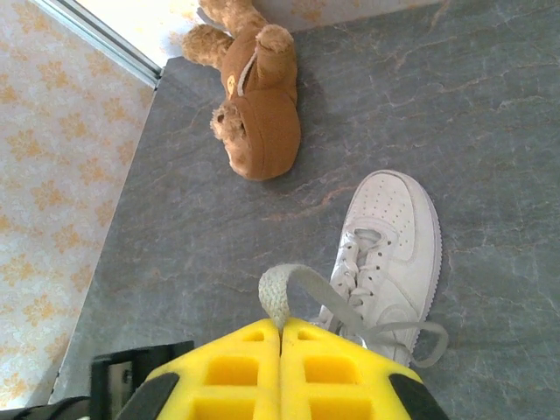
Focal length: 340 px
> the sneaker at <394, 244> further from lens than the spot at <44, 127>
No
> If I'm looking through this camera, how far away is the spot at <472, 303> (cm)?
That's 32.5 cm.
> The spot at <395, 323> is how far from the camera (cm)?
About 29.4 cm.
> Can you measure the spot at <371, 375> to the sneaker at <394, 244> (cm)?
It's about 26.8 cm.
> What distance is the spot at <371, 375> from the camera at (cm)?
It's 6.4 cm away.
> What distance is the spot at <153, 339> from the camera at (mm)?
Approximately 523 mm.
